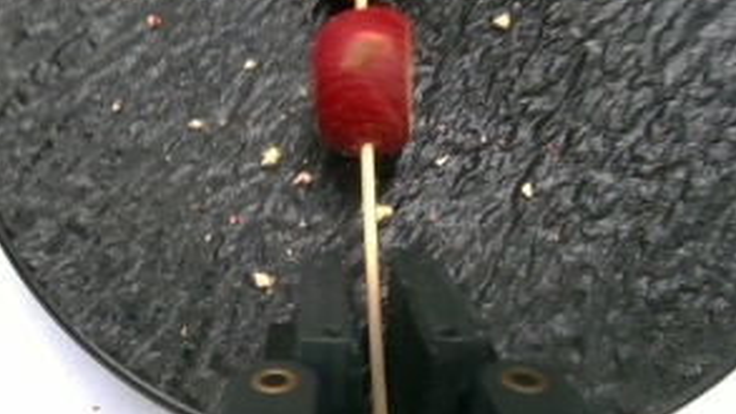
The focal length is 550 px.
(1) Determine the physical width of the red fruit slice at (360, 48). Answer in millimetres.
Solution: 18 millimetres
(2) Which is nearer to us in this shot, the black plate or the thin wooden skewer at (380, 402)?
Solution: the thin wooden skewer
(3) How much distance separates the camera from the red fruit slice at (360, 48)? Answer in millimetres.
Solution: 98 millimetres
